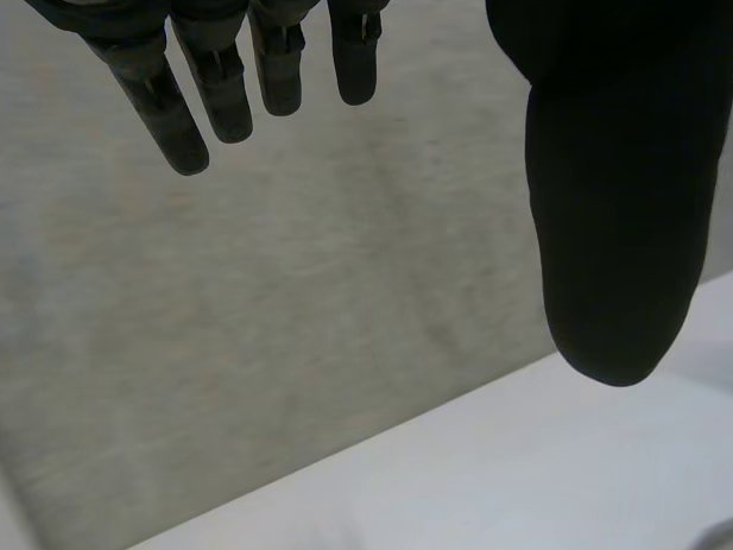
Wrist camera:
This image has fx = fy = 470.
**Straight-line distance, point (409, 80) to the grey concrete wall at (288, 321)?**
38.4 cm.

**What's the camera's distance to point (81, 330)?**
59.3 cm.

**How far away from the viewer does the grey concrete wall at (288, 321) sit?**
65.4 cm.

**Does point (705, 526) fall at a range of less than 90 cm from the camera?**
Yep.

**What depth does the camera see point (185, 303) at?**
61.9 cm.

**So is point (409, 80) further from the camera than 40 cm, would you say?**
Yep.

